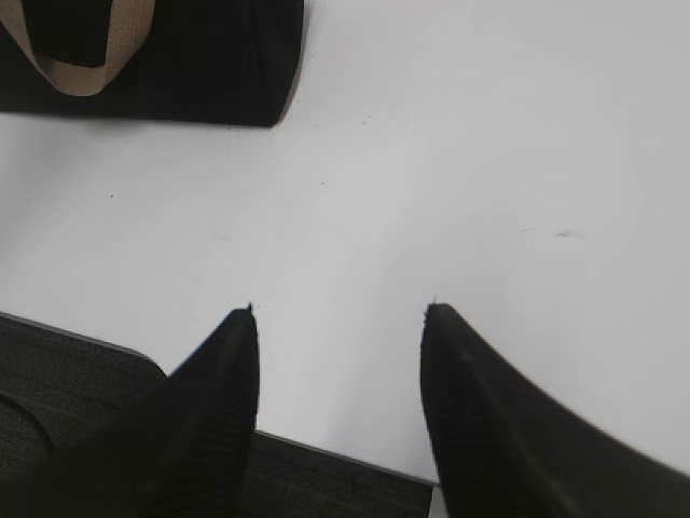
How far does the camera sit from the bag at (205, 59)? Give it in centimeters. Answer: approximately 36.5 cm
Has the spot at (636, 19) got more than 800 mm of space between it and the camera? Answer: no
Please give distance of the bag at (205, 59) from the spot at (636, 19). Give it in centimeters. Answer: approximately 37.1 cm
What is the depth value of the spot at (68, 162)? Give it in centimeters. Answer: approximately 39.6 cm
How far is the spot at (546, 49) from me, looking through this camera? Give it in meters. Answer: approximately 0.451 m
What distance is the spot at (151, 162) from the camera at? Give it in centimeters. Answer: approximately 39.7 cm
